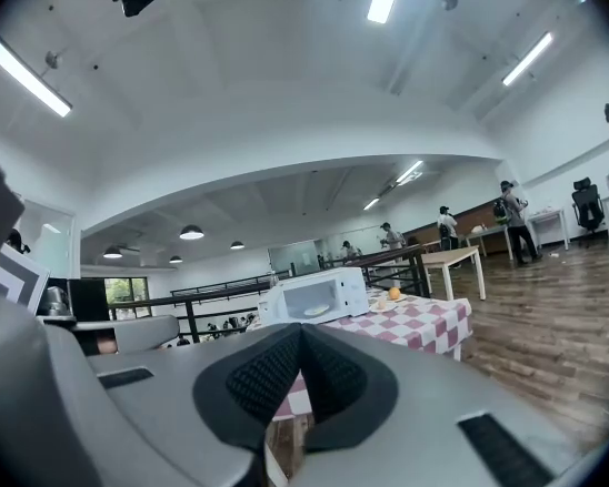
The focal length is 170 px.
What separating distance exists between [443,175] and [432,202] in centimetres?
87.5

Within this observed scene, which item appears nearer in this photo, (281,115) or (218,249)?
(281,115)

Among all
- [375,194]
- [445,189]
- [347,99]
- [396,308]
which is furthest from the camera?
[375,194]

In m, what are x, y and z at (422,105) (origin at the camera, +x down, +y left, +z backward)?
(-2.407, -2.121, -2.062)

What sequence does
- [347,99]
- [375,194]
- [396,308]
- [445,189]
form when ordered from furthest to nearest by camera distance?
[375,194] → [445,189] → [347,99] → [396,308]

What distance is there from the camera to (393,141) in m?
1.881

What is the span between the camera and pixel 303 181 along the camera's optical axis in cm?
413.9

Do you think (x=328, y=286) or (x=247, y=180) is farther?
(x=247, y=180)

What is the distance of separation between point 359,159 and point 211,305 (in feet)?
18.491

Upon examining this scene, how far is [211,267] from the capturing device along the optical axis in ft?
18.185

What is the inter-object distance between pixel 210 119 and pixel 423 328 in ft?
9.110

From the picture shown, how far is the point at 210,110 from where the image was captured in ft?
5.480

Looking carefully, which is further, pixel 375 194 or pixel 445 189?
pixel 375 194

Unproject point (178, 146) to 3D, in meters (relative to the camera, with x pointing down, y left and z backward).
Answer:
(-1.194, 1.572, -1.590)

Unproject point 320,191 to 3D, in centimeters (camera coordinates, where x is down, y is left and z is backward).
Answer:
(-154.1, -48.0, -478.0)

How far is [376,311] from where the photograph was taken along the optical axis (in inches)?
31.26

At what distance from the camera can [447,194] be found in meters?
3.892

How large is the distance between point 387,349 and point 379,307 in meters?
0.887

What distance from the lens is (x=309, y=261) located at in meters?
6.117

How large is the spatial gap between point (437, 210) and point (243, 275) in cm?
663.8

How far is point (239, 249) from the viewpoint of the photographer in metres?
5.754

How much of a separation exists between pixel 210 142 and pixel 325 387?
232.1 cm

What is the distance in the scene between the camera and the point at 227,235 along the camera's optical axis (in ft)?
18.330
